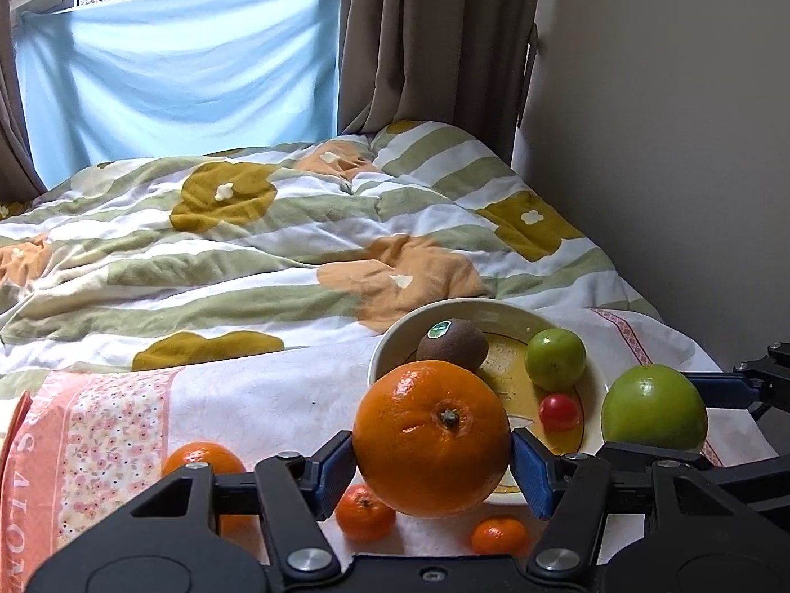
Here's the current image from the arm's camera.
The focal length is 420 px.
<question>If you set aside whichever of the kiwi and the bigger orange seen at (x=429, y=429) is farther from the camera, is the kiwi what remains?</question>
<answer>no</answer>
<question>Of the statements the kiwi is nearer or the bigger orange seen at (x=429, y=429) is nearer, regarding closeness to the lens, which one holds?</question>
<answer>the bigger orange is nearer</answer>
